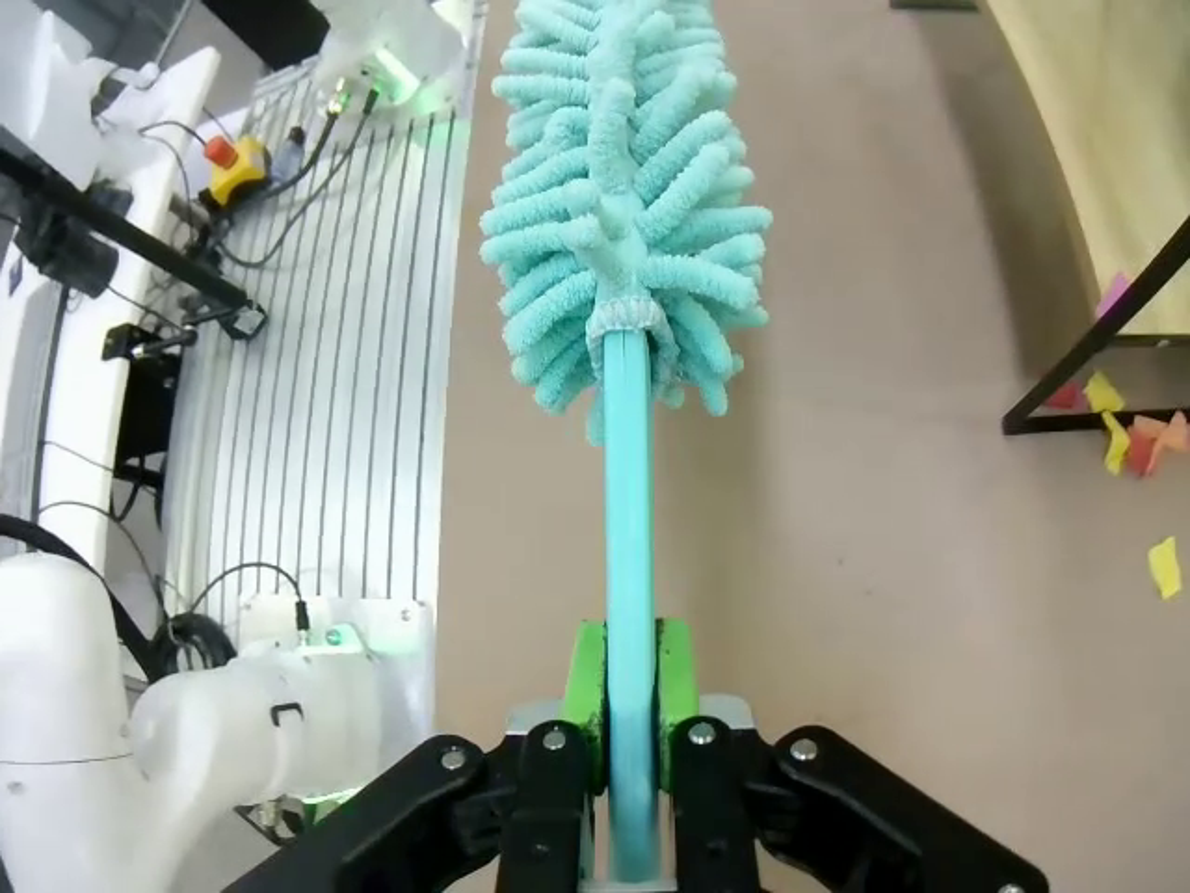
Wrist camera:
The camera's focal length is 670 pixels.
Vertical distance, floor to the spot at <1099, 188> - 162 mm
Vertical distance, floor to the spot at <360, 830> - 349 mm
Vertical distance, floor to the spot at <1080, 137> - 162 mm
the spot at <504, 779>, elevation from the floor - 328 mm
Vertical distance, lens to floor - 427 mm
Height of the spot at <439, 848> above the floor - 335 mm
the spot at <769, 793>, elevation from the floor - 321 mm
